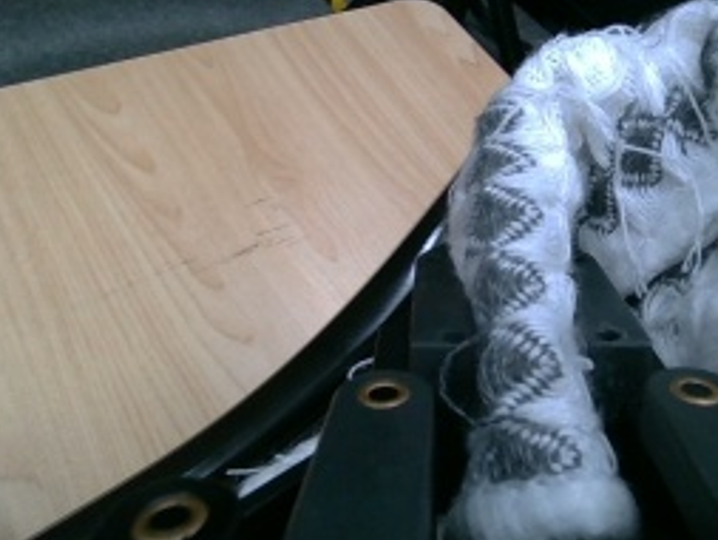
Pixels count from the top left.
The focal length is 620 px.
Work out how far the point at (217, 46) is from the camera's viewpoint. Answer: 410 millimetres.
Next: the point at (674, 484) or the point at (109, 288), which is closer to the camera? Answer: The point at (674, 484).
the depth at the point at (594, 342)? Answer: 77 millimetres.
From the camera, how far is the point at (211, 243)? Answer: 329 millimetres.
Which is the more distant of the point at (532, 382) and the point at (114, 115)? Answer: The point at (114, 115).
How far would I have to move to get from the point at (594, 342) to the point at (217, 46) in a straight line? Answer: 386 millimetres.
